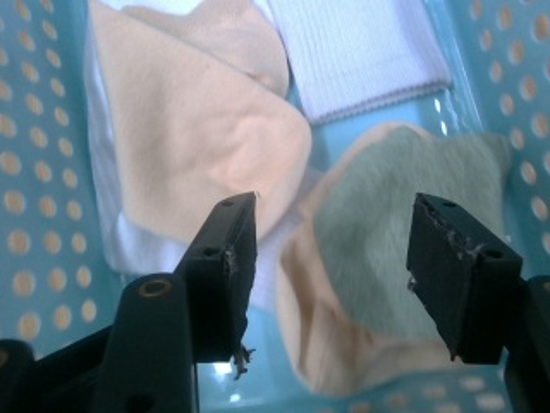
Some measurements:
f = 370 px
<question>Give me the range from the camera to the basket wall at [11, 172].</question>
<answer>The camera is 14 cm from the basket wall at [11, 172].</answer>
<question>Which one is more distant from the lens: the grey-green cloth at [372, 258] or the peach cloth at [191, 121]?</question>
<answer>The peach cloth is the farther one.</answer>
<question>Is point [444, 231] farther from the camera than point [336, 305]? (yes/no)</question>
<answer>no</answer>
